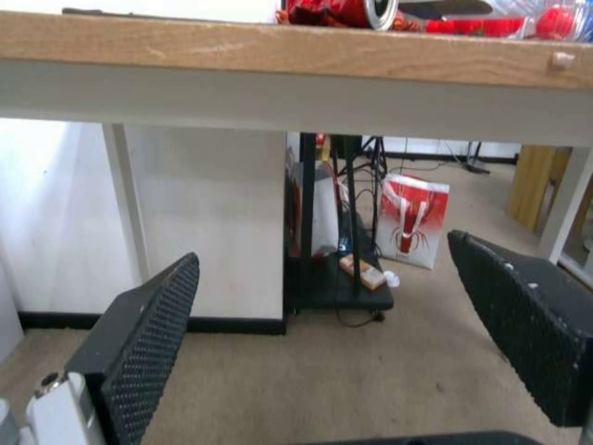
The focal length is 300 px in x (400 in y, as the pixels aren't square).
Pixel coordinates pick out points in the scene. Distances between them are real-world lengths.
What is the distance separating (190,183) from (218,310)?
0.353m

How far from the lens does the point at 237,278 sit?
100.9 cm

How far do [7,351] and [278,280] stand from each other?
2.922 ft

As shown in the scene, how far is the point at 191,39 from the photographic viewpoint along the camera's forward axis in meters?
0.190

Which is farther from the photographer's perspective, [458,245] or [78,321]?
[78,321]

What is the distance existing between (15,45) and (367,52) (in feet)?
0.744

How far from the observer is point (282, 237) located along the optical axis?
3.160 feet

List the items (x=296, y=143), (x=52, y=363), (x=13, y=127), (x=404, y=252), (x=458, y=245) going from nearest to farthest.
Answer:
1. (x=458, y=245)
2. (x=13, y=127)
3. (x=52, y=363)
4. (x=296, y=143)
5. (x=404, y=252)

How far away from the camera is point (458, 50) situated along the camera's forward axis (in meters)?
0.193

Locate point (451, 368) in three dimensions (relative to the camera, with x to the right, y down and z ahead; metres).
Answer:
(0.509, 0.349, 0.996)

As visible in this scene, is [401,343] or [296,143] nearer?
[401,343]

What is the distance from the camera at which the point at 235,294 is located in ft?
3.376

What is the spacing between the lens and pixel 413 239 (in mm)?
1434

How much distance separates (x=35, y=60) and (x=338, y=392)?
89.7 centimetres

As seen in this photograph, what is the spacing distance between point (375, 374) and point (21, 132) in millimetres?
1184

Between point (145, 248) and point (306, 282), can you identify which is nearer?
point (145, 248)

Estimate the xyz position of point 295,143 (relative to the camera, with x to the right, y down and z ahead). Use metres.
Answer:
(-0.011, -0.275, 1.298)

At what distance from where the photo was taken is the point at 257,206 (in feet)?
3.048

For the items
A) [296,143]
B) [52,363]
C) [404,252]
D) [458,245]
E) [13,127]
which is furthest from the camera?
[404,252]

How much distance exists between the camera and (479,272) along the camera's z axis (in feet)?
0.313

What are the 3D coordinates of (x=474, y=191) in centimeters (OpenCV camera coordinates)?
(141.3, -22.3, 240.4)

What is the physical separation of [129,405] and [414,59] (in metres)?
0.204

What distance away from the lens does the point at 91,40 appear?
19.0 centimetres
